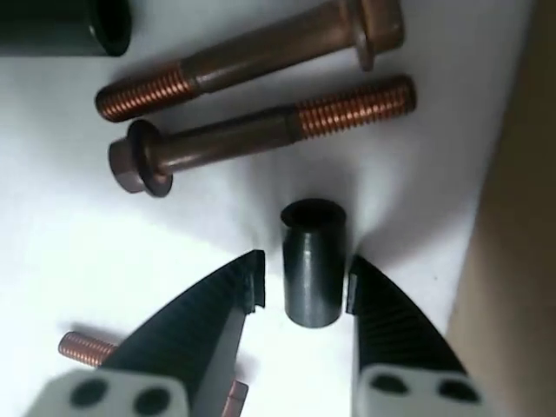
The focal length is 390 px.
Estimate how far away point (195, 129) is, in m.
0.11
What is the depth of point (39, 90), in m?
0.11
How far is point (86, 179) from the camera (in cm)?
12.4
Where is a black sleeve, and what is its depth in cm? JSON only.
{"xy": [314, 261], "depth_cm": 11.6}
